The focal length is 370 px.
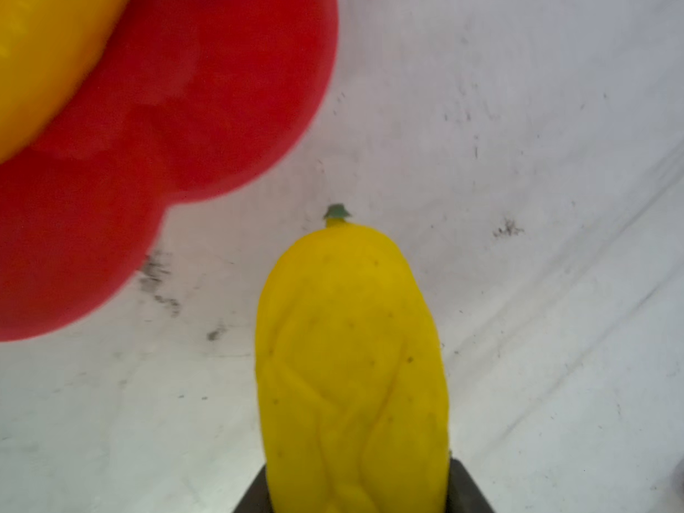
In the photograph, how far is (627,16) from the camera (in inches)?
6.80

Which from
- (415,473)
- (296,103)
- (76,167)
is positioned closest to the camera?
(415,473)

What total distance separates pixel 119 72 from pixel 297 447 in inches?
6.19

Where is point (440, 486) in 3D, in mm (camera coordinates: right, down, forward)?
(19, 42, 70)

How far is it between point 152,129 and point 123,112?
0.73 inches

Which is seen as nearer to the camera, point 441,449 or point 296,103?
point 441,449

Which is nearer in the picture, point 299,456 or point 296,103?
point 299,456

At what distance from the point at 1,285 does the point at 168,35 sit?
105 mm

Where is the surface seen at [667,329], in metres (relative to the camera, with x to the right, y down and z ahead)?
(0.158, 0.034, 0.173)

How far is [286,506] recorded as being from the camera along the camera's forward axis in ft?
0.228

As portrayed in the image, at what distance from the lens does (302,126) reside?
11.1 cm

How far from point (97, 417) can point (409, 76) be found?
7.52 inches

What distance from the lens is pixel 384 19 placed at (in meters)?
0.166

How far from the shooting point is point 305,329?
0.231ft

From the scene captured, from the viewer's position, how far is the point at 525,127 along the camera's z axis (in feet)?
0.556

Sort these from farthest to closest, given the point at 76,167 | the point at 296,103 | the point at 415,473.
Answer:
the point at 76,167, the point at 296,103, the point at 415,473

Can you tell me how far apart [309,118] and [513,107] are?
0.357 feet

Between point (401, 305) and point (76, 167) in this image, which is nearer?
point (401, 305)

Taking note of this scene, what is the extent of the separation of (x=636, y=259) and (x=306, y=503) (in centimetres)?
18.6

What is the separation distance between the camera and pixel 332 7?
112mm

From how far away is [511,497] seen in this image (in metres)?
0.168

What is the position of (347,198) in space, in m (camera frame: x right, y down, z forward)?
(0.003, -0.024, 0.165)

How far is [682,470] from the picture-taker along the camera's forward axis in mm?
173
